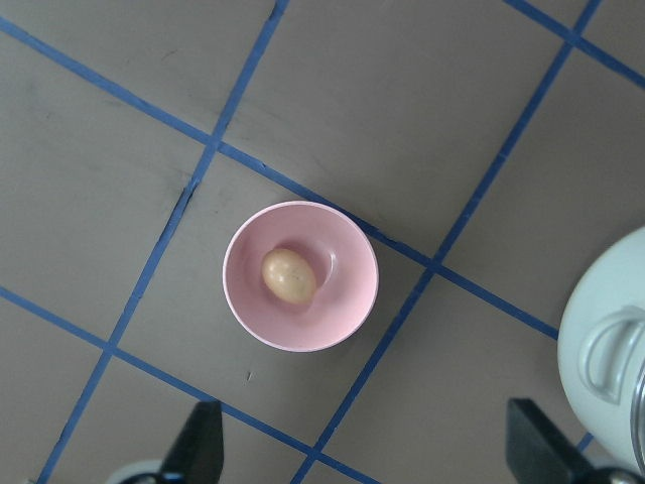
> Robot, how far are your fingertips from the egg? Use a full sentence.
The gap from the gripper tips to the egg is around 26.9 centimeters.
